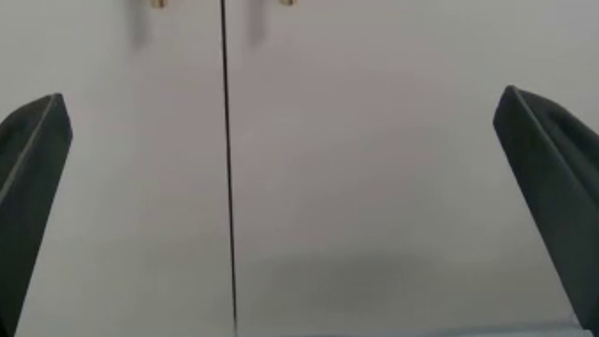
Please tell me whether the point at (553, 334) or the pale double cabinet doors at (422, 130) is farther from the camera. The point at (553, 334)
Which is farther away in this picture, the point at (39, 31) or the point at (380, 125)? The point at (380, 125)
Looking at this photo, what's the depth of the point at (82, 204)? Approximately 18.0 in
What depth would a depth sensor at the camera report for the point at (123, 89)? Approximately 14.9 in
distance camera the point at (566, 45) Approximately 15.9 in
